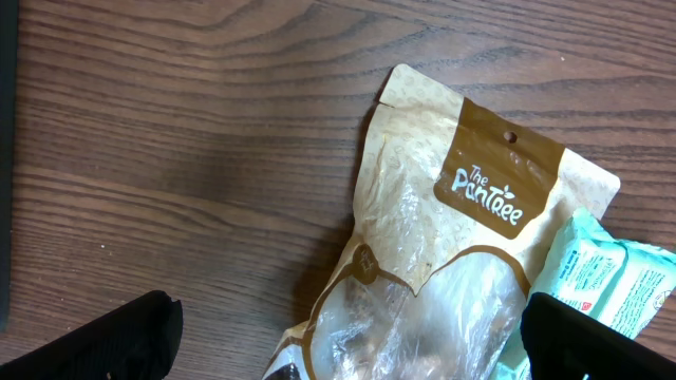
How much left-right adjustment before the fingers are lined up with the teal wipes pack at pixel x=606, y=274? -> Right 5.6 in
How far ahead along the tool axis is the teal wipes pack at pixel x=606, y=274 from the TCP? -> 2.8 in
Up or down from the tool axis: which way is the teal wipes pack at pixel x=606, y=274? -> Down
